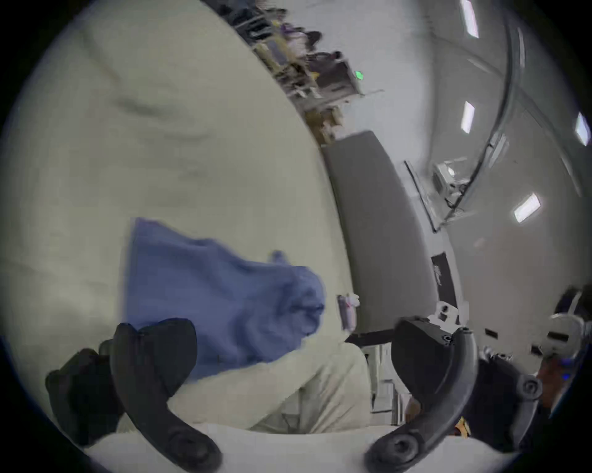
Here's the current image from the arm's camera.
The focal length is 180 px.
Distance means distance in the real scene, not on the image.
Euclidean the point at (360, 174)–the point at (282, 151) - 33 in.
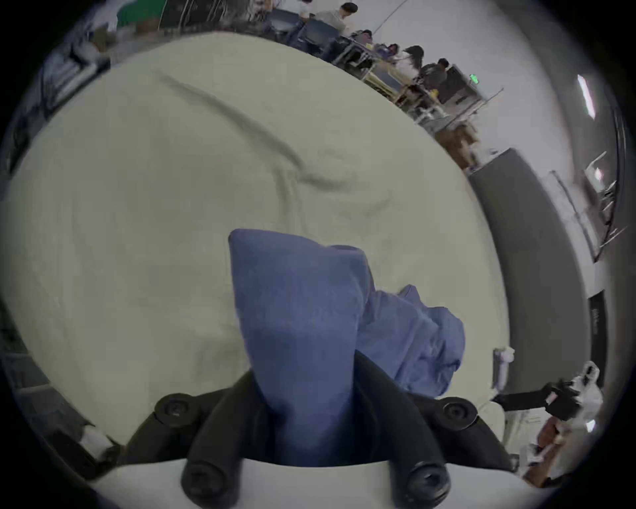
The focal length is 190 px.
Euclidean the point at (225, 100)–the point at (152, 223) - 10 in.
